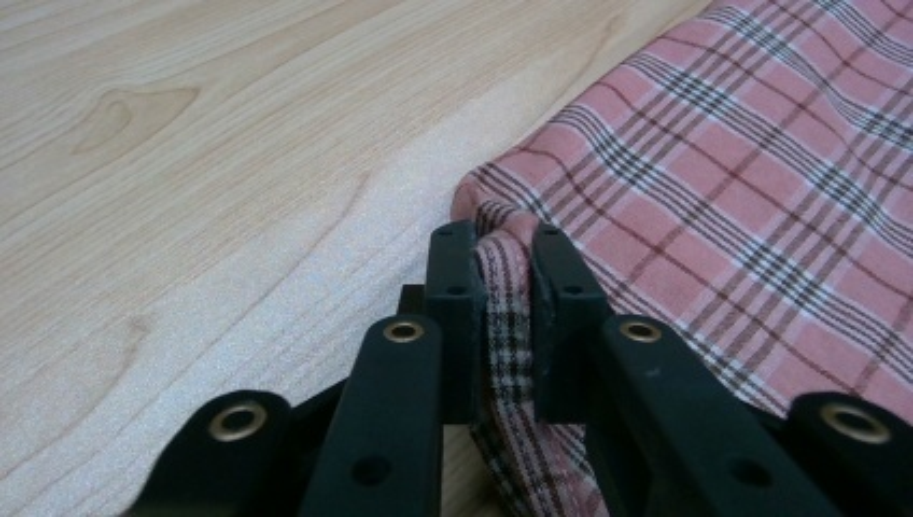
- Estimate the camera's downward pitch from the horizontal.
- 60°
